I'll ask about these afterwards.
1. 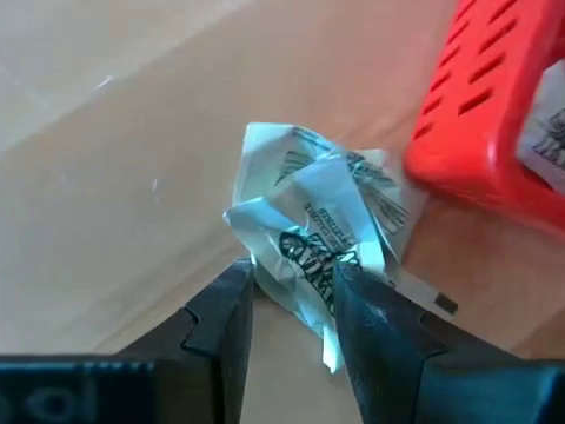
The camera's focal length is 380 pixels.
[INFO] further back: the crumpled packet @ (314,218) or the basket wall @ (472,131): the crumpled packet
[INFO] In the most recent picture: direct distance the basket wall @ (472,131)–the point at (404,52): 5.6 cm
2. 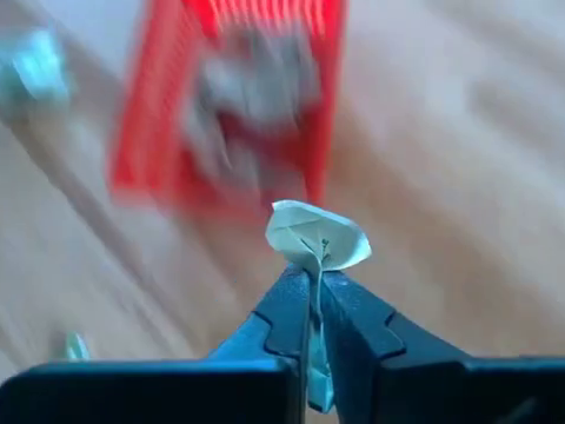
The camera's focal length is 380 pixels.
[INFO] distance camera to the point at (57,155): 27.3 cm
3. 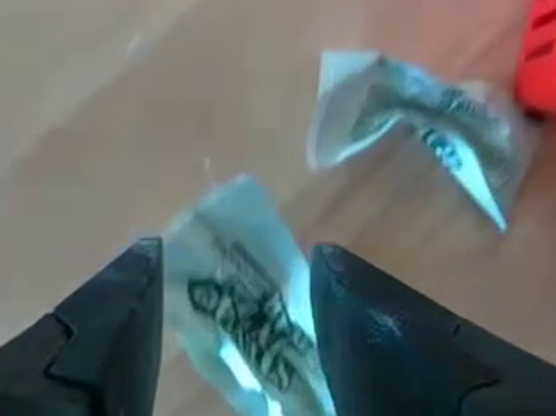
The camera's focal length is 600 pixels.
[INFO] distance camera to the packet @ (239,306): 12.9 cm
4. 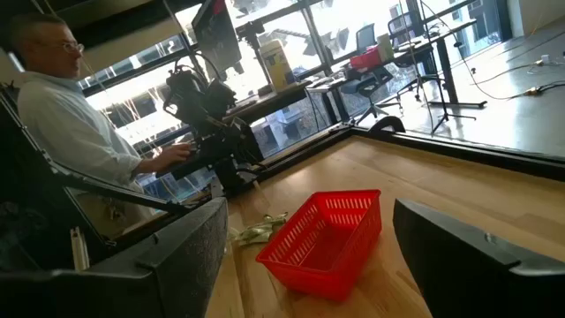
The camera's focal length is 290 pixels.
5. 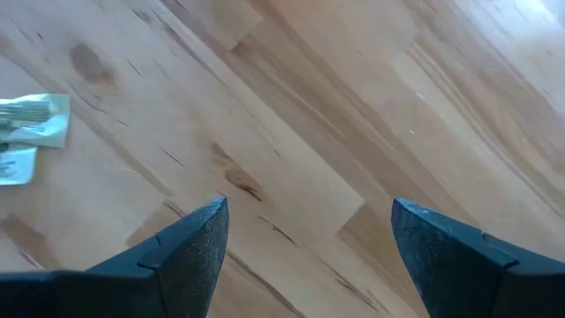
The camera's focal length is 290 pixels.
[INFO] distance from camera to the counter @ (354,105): 21.0 cm
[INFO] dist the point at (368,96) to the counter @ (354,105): 1.3 cm
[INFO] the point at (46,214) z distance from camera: 18.2 cm
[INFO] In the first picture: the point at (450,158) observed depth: 7.6 cm
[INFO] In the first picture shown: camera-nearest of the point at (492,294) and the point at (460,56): the point at (460,56)
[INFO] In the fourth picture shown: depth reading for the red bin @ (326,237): 41.7 cm
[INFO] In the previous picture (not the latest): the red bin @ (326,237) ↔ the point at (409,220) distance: 33.6 cm
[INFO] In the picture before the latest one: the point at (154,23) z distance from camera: 266.4 cm
